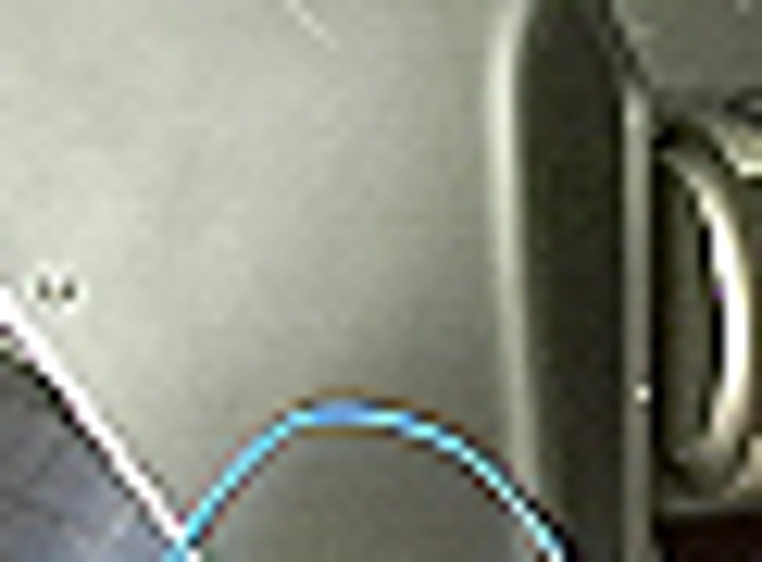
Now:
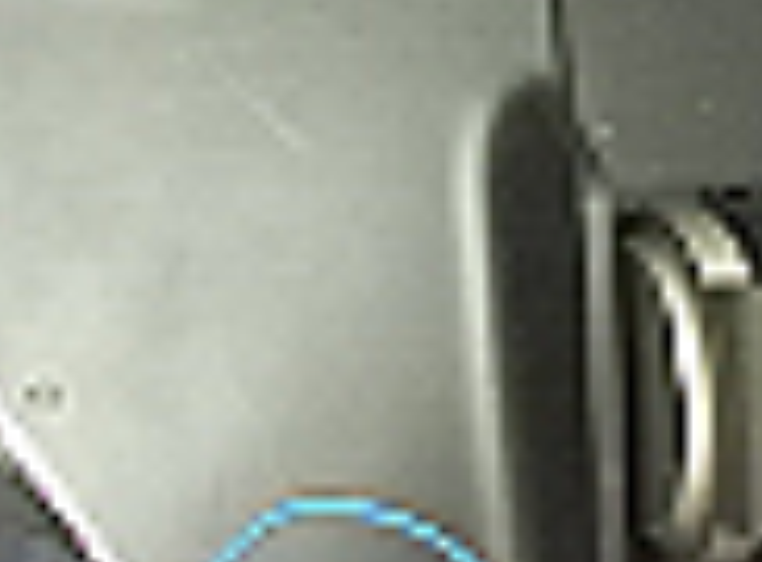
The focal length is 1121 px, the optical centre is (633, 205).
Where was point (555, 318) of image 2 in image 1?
[586, 230]
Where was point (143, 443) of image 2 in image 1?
[159, 342]
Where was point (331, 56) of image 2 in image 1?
out of view
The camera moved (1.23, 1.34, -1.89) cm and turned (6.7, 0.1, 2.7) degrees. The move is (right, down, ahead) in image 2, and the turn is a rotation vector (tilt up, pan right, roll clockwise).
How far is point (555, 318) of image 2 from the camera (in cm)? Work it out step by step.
In image 1: (586, 230)
Lens distortion: small
Corrected for the turn = (586, 230) rotated by (-6.7, -0.1, -2.7) degrees = (588, 364)
Parallax in y = 364 - 318 = 46 px
Pixels from centre = 364 - 205 = 159 px
Depth = (focal length × move down - pixels from centre × move ahead) / parallax = (1121 × 1.34 - 159 × (-1.89)) / 46 = (1502.14 - (-300.51)) / 46 = 1802.65 / 46 = 39.2 cm
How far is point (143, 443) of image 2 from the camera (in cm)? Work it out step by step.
In image 1: (159, 342)
Lens distortion: small
Corrected for the turn = (159, 342) rotated by (-6.7, -0.1, -2.7) degrees = (156, 501)
Parallax in y = 501 - 443 = 58 px
Pixels from centre = 501 - 205 = 296 px
Depth = (focal length × move down - pixels from centre × move ahead) / parallax = (1121 × 1.34 - 296 × (-1.89)) / 58 = (1502.14 - (-559.44)) / 58 = 2061.58 / 58 = 35.5 cm
